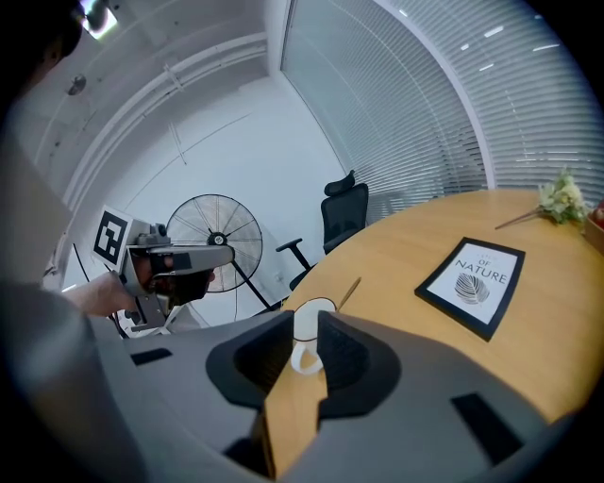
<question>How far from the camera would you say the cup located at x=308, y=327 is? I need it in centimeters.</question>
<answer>Around 18.4 cm.</answer>
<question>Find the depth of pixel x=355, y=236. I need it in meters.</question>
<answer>Approximately 0.591 m.</answer>
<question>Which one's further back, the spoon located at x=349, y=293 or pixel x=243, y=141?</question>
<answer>pixel x=243, y=141</answer>
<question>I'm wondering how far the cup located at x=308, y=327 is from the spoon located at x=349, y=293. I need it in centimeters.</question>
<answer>16.9 cm</answer>
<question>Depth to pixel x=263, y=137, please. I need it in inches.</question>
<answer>Estimated at 47.4 in.</answer>
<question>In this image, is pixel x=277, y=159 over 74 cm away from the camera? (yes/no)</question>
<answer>Yes</answer>
